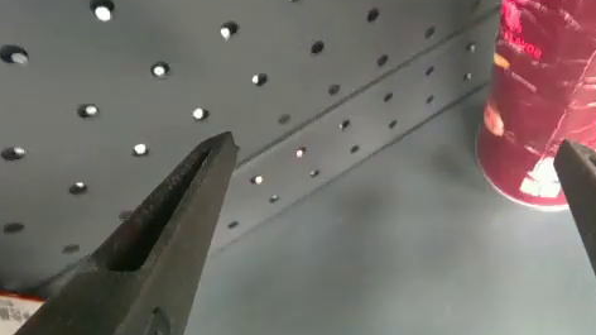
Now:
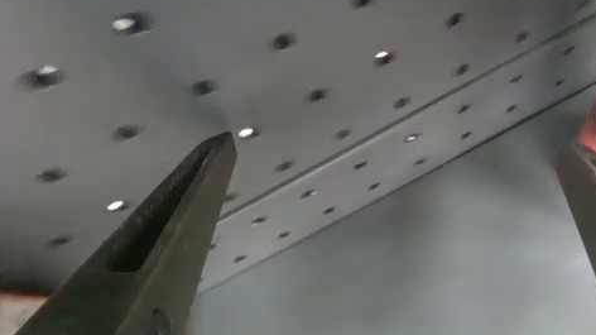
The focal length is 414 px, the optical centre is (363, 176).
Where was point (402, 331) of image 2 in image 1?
[357, 293]
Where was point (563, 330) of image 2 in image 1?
[495, 272]
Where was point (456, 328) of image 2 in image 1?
[405, 283]
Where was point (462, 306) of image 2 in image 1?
[409, 264]
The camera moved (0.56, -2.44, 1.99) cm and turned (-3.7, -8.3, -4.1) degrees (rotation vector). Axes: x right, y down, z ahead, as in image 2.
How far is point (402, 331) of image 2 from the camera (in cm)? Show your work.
Match in image 1: (357, 293)
Lens distortion: small
With the camera's turn undone = (357, 293) rotated by (3.7, 8.3, 4.1) degrees = (409, 267)
Disparity in y = 267 - 331 = -64 px
Pixels from centre = 267 - 176 = 91 px
Depth = (focal length · move down - pixels from centre · move ahead) / disparity = (414 · (-2.44) - 91 · 1.99) / (-64) = (-1010.16 - 181.09) / (-64) = -1191.25 / (-64) = 18.6 cm
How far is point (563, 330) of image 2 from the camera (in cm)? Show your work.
Match in image 1: (495, 272)
Lens distortion: small
With the camera's turn undone = (495, 272) rotated by (3.7, 8.3, 4.1) degrees = (556, 261)
Disparity in y = 261 - 330 = -69 px
Pixels from centre = 261 - 176 = 85 px
Depth = (focal length · move down - pixels from centre · move ahead) / disparity = (414 · (-2.44) - 85 · 1.99) / (-69) = (-1010.16 - 169.15) / (-69) = -1179.31 / (-69) = 17.1 cm
